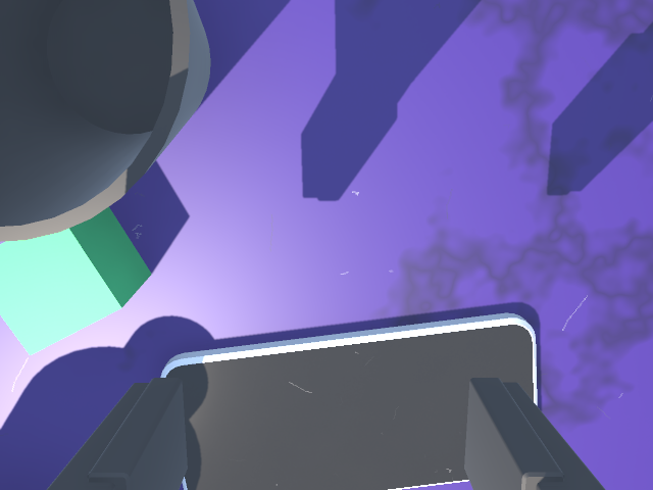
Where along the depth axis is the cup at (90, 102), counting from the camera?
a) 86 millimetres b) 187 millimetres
b)
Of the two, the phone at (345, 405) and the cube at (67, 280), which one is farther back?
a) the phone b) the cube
a)
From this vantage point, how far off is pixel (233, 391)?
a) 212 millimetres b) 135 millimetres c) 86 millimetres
a)
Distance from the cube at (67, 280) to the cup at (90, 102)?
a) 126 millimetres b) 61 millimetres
b)
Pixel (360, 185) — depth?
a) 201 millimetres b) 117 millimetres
a)
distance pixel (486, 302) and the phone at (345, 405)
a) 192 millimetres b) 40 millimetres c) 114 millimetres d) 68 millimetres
d)
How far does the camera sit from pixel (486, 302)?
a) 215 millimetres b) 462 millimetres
a)
